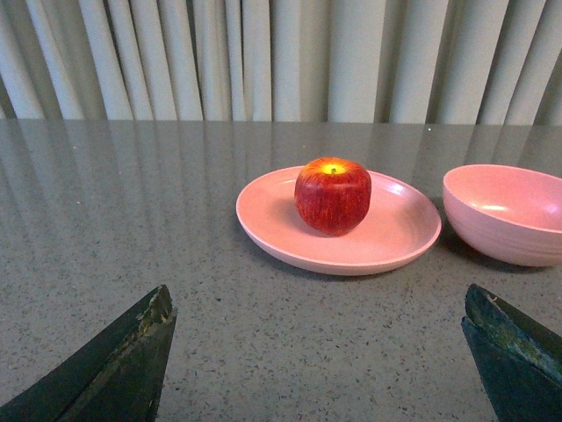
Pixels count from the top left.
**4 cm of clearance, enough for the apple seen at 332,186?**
no

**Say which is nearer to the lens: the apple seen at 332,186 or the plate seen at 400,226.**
apple

